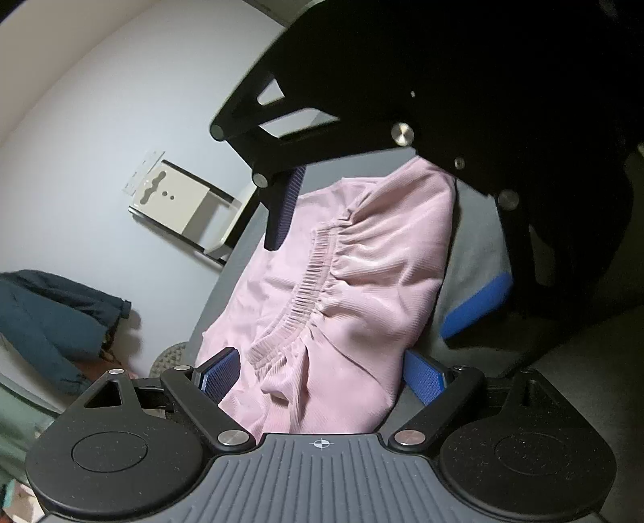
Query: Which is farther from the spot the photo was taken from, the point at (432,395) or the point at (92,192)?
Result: The point at (92,192).
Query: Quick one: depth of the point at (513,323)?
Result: Approx. 0.14 m.
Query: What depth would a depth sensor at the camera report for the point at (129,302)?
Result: Approx. 1.32 m.
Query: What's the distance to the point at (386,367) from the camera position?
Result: Approx. 0.17 m.
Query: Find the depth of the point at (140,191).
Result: Approx. 1.39 m.
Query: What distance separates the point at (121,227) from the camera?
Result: Approx. 1.36 m.
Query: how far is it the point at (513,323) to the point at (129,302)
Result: Approx. 1.61 m.
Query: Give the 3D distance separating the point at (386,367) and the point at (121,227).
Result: Approx. 1.67 m.
